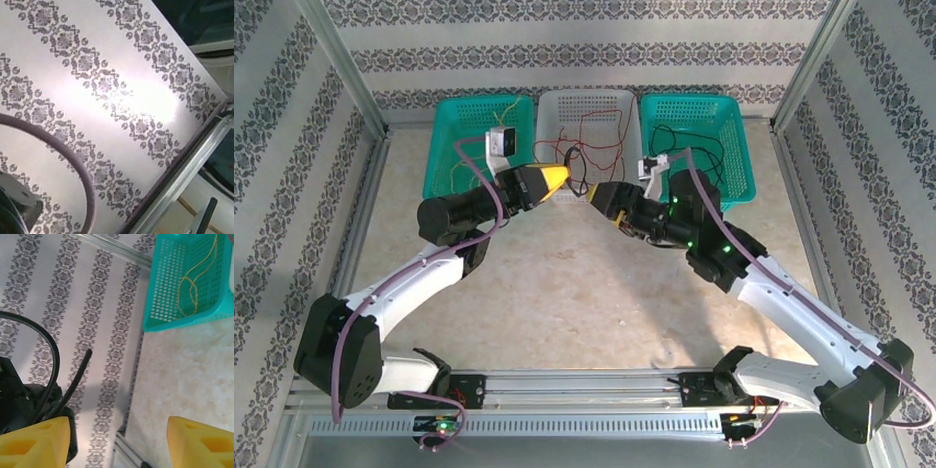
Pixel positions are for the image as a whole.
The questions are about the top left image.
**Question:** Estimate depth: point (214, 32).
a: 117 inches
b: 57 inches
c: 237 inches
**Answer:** a

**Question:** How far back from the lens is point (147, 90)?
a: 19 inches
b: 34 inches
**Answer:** b

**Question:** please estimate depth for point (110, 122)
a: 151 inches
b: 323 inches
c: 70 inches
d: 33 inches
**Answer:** d

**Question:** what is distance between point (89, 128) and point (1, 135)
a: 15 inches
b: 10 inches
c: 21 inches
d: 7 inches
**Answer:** d

